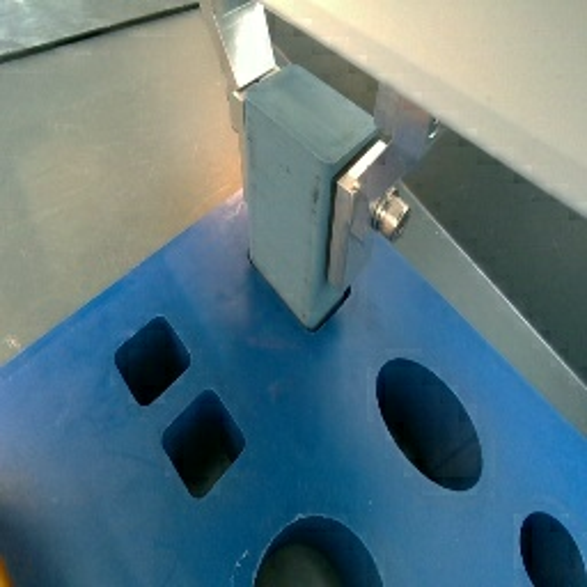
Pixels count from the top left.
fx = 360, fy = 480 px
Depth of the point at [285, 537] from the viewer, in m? Approximately 0.121 meters
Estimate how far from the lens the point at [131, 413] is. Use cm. Approximately 12.8 centimeters
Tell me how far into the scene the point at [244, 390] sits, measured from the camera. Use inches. Approximately 5.4 inches
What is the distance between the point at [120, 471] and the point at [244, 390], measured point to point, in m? Approximately 0.047 meters
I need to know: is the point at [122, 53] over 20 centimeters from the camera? Yes
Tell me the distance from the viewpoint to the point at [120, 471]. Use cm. Approximately 11.9 centimeters
